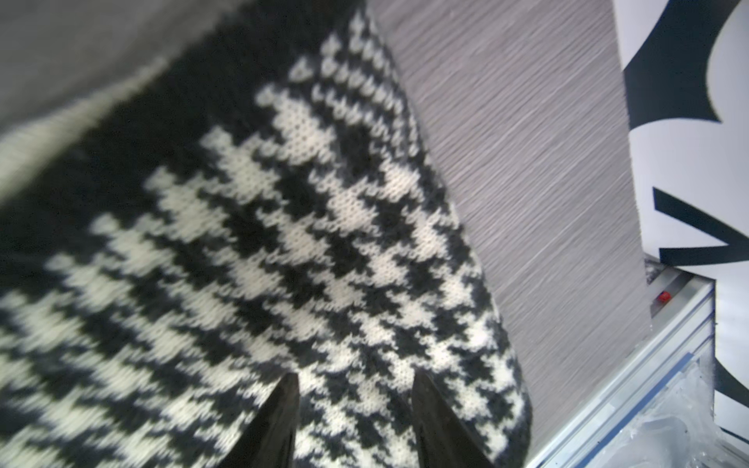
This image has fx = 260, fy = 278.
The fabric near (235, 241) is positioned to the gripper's left.
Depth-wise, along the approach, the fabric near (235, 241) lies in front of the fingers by 2 cm.
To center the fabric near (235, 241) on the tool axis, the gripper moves 5 cm to the left and 5 cm up.
